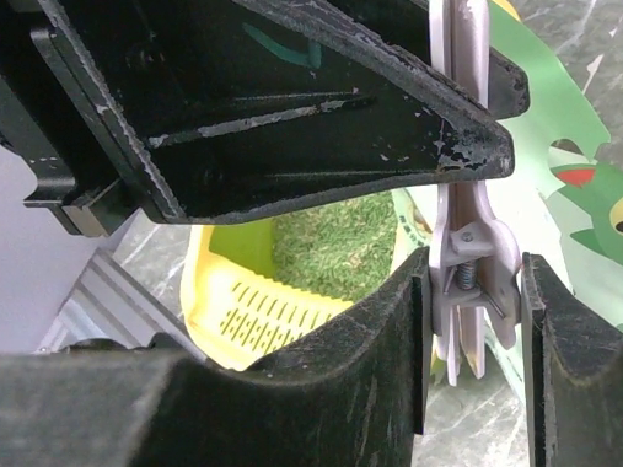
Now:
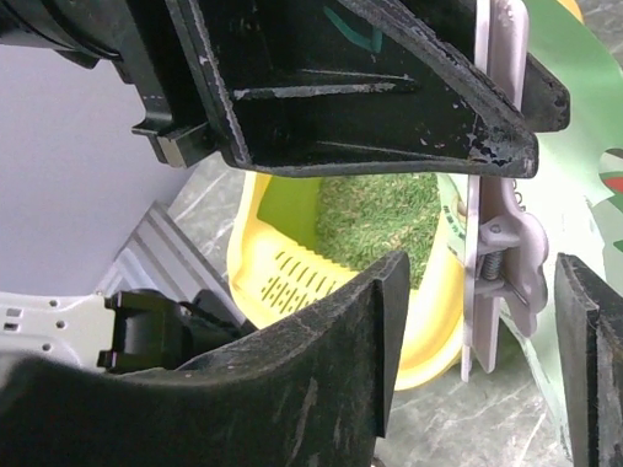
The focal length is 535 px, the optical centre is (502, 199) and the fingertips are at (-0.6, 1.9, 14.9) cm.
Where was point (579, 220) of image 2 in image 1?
[534, 214]
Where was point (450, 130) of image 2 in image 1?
[414, 141]
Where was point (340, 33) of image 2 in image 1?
[269, 52]
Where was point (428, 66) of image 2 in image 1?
[381, 76]
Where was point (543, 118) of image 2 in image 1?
[503, 104]
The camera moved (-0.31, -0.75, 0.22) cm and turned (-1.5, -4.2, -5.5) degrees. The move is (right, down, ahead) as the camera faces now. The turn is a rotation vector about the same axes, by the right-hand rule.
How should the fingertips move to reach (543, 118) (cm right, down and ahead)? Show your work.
Match in image 1: (503, 104)
Lens distortion: small
Corrected for the turn = (503, 104) rotated by (1.5, 4.2, 5.5) degrees = (552, 92)
Disparity in y = 92 - 118 = -26 px
Pixels from centre = 92 - 199 = -107 px
Depth = (focal length × move down - pixels from centre × move ahead) / disparity = (535 × (-0.75) - (-107) × 0.22) / (-26) = (-401.25 - (-23.54)) / (-26) = -377.71 / (-26) = 14.5 cm
Right of the camera = (x - centre x) × depth / focal length = (543 - 502) × 14.5 / 535 = 1.1 cm
Down from the camera = (y - centre y) × depth / focal length = (118 - 199) × 14.5 / 535 = -2.2 cm
From the fingertips = (right, down, depth) - fingertips = (1.1, -2.2, 14.5) - (-0.6, 1.9, 14.9) = (1.7, -4.1, -0.4) cm
Between the fingers? no
